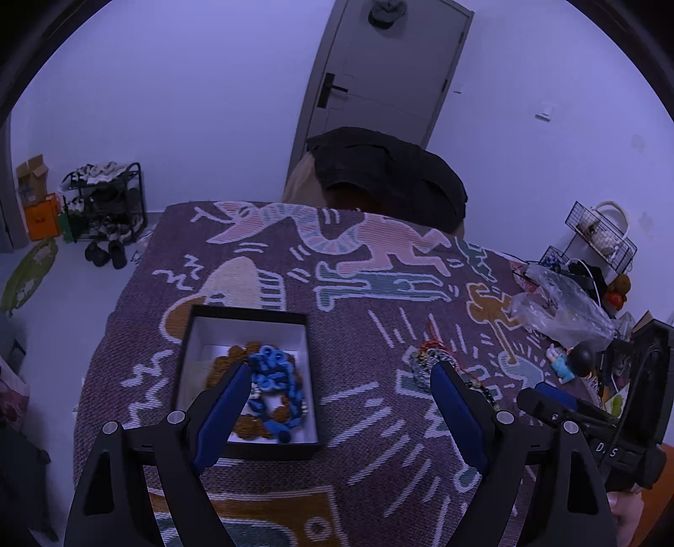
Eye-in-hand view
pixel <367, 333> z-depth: 30.4 cm
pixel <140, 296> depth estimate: 23.8 cm
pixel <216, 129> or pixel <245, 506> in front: pixel <245, 506>
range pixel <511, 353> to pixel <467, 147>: 132.7 cm
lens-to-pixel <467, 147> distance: 117.5 cm
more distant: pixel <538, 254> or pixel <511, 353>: pixel <538, 254>
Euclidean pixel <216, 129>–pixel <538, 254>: 179.0 cm
